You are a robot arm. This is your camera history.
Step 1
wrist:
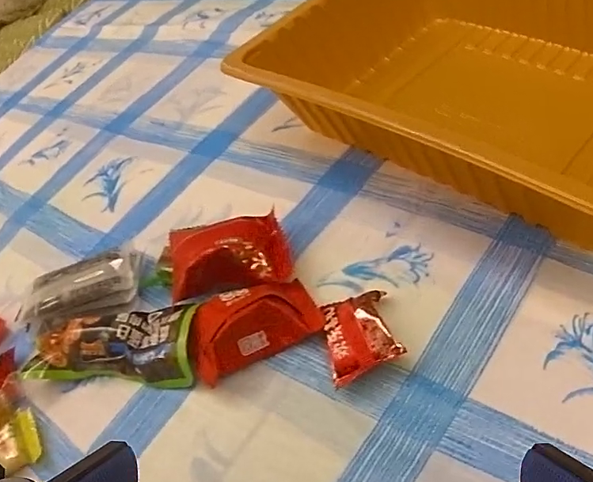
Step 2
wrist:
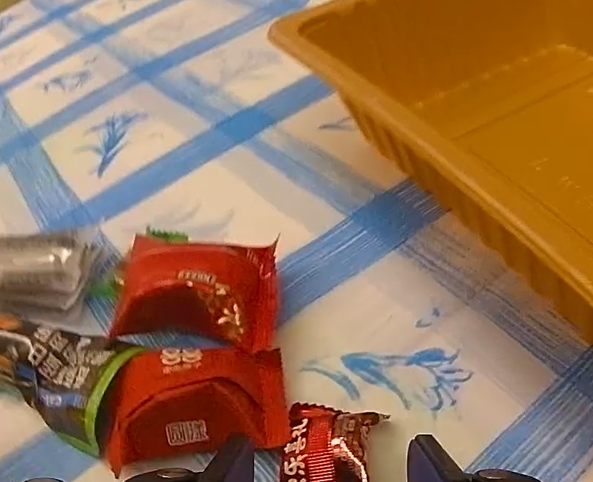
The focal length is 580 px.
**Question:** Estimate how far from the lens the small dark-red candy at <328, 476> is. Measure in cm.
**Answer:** approximately 16.4 centimetres

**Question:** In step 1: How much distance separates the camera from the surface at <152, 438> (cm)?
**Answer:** approximately 26.7 centimetres

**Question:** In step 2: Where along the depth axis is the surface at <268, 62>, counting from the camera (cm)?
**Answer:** approximately 38.1 centimetres

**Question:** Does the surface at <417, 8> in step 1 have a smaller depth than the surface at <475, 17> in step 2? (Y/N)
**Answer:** N

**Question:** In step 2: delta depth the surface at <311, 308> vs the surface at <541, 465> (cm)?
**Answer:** approximately 6.3 centimetres

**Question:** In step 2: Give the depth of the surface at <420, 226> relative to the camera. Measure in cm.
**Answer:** approximately 25.2 centimetres

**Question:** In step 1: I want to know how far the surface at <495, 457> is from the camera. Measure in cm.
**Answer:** approximately 21.1 centimetres

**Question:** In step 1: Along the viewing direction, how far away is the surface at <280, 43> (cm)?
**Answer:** approximately 38.0 centimetres

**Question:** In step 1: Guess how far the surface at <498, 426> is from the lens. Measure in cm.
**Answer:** approximately 22.0 centimetres

